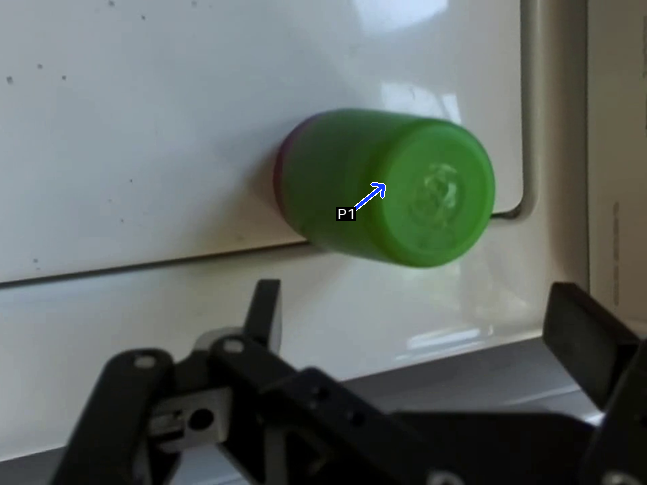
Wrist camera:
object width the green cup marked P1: 5.8cm
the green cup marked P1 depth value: 17.4cm
